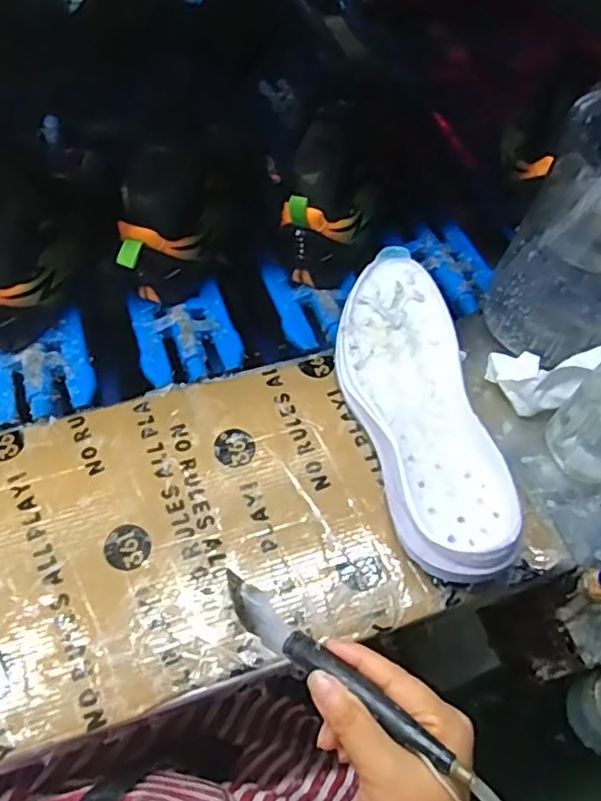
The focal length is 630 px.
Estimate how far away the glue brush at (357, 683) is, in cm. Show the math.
Edges: (228, 590), (468, 785)
Physical size parallel to the image plane ≈ 16.4 cm
Apparent size = √((468 − 228)² + (785 − 590)²) = 309 px
Depth = focal length × physical size ÷ apparent size = 630 × 16.4 ÷ 309 = 33.4 cm
